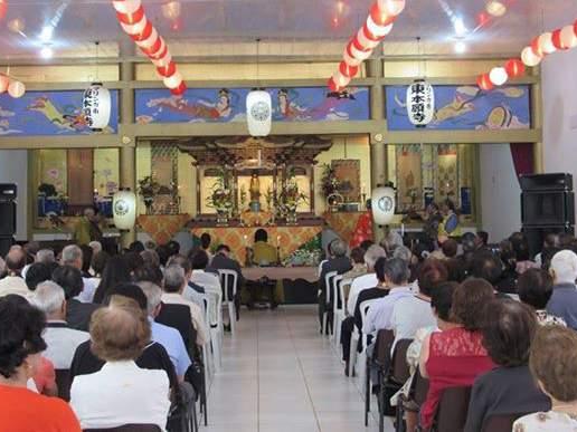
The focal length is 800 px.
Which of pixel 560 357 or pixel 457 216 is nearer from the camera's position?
pixel 560 357

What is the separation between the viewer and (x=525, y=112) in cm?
1199

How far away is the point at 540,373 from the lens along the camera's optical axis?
85.1 inches

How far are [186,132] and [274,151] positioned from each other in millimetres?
2880

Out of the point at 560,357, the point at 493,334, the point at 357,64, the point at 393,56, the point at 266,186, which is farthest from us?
the point at 266,186

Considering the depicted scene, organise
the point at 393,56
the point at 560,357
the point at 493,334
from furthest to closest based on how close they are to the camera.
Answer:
the point at 393,56
the point at 493,334
the point at 560,357

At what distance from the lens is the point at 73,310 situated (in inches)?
169

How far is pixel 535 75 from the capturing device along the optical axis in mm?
11934

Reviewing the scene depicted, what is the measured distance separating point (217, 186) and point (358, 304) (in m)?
8.95

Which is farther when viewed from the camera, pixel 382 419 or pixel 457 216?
pixel 457 216

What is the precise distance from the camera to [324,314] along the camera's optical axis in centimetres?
883

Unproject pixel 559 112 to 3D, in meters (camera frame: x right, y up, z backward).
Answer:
(3.83, 1.47, -11.34)

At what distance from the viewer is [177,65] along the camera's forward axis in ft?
39.9

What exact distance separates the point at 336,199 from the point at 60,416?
1264 cm

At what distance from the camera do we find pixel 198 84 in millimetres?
11796

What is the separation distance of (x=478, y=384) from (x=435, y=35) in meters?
9.56

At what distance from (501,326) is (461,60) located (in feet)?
33.1

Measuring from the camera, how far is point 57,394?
3.32 meters

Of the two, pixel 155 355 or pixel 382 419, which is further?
pixel 382 419

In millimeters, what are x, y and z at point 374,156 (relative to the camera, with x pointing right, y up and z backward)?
(1283, 889, -11973)

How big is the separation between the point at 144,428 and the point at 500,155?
12065mm

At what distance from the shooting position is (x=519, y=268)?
6660mm

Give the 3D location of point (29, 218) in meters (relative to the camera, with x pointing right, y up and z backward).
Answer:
(-4.64, -0.04, -14.19)
